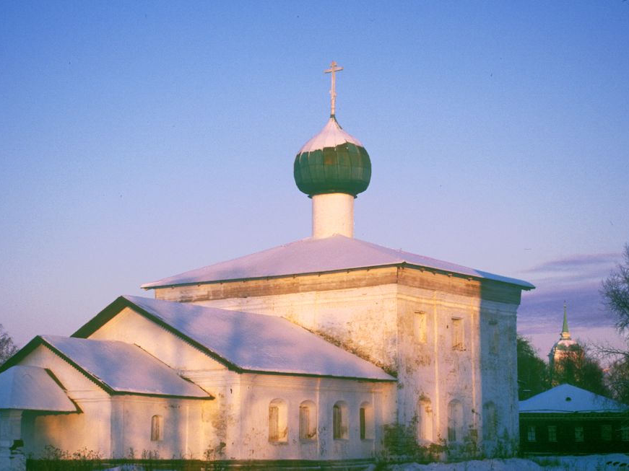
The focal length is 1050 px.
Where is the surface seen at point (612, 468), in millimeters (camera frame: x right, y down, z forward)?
(7774, 6095, 27319)

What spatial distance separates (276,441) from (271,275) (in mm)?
5960

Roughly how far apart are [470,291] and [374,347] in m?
3.81

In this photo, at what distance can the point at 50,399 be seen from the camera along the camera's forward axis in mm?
20558

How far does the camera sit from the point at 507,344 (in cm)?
2941

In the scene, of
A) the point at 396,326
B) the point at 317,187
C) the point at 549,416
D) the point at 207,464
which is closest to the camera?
the point at 207,464

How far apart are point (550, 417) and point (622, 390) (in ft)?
31.6

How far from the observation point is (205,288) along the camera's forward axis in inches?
1129

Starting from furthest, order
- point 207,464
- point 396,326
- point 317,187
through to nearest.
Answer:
point 317,187 → point 396,326 → point 207,464

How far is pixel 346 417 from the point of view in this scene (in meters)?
24.2

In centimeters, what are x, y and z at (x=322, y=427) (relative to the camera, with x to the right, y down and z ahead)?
(18, 428, 2331)

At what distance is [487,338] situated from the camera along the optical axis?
93.9 ft

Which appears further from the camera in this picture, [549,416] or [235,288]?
[549,416]

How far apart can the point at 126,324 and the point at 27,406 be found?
4017 mm

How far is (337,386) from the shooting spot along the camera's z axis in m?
23.9

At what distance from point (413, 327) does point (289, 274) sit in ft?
11.5

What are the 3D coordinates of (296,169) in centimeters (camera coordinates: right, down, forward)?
(-53, -192, 3060)

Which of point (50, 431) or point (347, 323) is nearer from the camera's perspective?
point (50, 431)

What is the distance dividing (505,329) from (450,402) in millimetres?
3427

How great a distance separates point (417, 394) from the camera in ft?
84.7

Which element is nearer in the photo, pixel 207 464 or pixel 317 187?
pixel 207 464

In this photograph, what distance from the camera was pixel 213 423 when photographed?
21.7m

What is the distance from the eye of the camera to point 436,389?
87.0 ft
